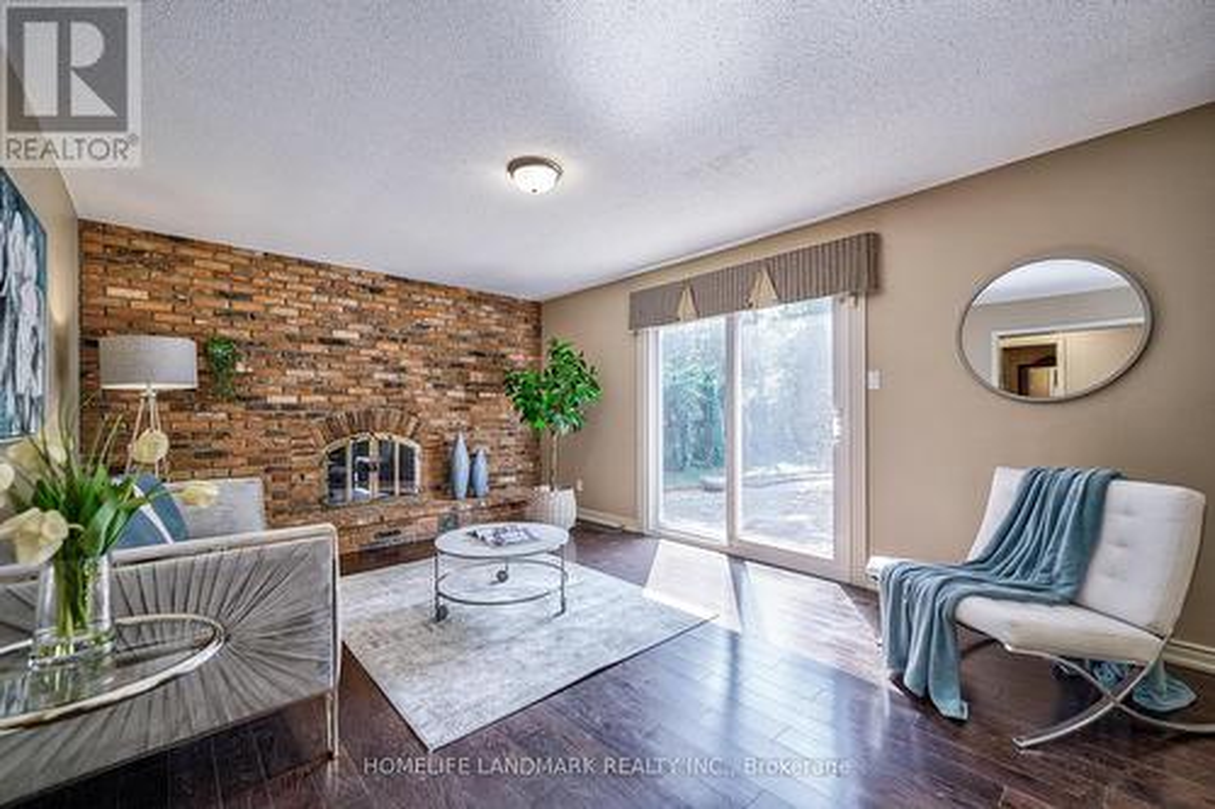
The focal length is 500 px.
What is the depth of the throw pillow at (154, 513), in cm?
192.9
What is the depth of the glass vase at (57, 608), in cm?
118.5
